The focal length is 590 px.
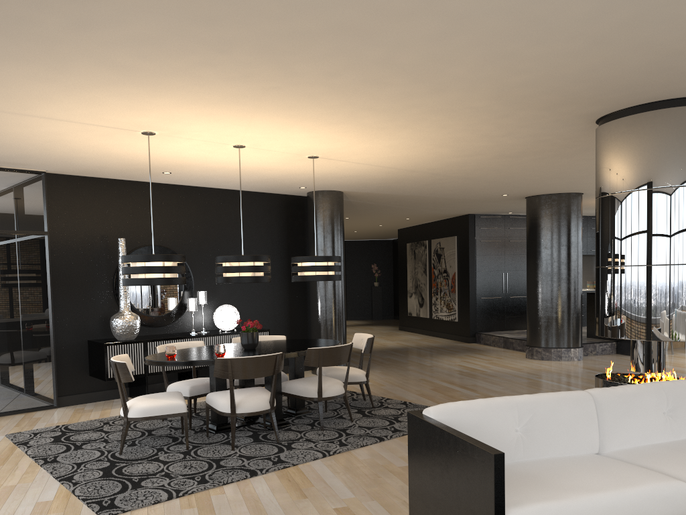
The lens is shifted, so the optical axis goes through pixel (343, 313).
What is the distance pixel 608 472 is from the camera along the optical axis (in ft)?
9.05

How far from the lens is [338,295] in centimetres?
882

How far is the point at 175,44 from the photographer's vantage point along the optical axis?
10.6ft

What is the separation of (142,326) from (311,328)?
2.51m

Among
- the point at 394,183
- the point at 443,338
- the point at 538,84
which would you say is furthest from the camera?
the point at 443,338

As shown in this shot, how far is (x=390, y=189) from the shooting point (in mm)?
8742

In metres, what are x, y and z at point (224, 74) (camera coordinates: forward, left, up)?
(3.73, 0.75, 1.51)

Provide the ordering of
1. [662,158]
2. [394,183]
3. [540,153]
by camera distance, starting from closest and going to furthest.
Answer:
[662,158]
[540,153]
[394,183]

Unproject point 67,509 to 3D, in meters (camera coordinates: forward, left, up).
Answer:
(3.80, 1.77, -1.25)

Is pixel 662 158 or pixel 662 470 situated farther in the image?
pixel 662 158

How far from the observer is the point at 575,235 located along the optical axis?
31.5ft

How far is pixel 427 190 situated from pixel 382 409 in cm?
397

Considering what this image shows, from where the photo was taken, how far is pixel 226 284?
27.5 ft

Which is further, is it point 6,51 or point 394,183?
point 394,183

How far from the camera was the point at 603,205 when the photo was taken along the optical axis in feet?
16.3

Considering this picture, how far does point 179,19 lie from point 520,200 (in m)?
8.42

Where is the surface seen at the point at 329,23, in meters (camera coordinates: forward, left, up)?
(3.02, 0.07, 1.48)

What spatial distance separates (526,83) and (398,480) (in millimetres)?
2887

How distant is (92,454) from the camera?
495 cm

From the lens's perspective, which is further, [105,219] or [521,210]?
[521,210]

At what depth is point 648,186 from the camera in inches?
181

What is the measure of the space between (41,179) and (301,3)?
5.15 meters

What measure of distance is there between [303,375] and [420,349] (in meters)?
5.83
